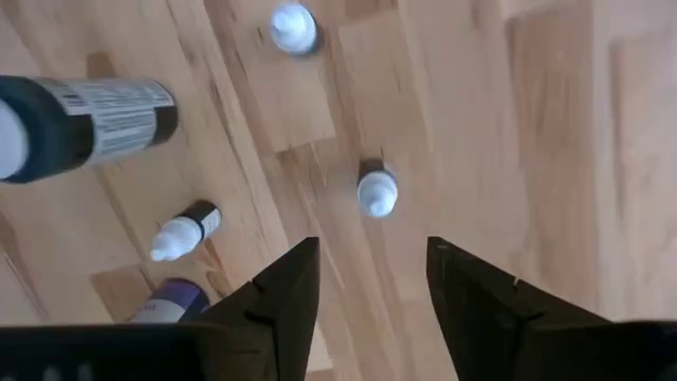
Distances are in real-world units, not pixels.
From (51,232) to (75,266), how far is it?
25 millimetres

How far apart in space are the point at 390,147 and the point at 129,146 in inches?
4.74

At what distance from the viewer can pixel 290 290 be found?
7.0 cm

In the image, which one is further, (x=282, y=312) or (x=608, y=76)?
(x=608, y=76)

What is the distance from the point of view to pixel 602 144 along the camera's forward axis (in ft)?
0.554

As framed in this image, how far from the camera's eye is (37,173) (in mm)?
109

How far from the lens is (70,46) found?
6.80 inches

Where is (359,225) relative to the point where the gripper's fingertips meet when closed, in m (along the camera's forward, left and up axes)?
(0.082, 0.002, -0.001)

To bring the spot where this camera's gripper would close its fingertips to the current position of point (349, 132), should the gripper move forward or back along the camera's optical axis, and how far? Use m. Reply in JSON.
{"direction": "forward", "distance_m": 0.067}

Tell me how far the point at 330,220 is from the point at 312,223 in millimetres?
10

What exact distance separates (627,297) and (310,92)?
0.690 ft

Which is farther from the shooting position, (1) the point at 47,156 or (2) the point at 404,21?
(2) the point at 404,21

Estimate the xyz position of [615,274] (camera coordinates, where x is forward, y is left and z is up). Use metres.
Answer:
(0.188, -0.151, -0.046)

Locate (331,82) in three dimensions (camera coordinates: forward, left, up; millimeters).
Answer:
(169, 6, 54)

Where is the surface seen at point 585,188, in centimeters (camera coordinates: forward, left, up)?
(17.6, -12.5, 0.1)

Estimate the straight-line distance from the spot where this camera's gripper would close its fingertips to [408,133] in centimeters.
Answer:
8.4

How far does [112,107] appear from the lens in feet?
0.435

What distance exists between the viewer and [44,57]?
0.575ft

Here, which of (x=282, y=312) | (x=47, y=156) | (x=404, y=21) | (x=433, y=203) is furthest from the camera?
(x=433, y=203)

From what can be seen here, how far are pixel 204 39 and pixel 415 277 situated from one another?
169 millimetres

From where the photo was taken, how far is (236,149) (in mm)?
183

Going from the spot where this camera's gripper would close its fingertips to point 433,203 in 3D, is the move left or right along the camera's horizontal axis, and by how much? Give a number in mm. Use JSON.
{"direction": "right", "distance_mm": 37}

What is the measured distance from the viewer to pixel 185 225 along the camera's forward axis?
166 mm

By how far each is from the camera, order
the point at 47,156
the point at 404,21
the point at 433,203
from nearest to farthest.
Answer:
the point at 47,156 < the point at 404,21 < the point at 433,203

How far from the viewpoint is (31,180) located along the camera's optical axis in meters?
0.110

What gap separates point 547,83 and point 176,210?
207mm

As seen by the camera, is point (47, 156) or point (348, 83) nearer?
point (47, 156)
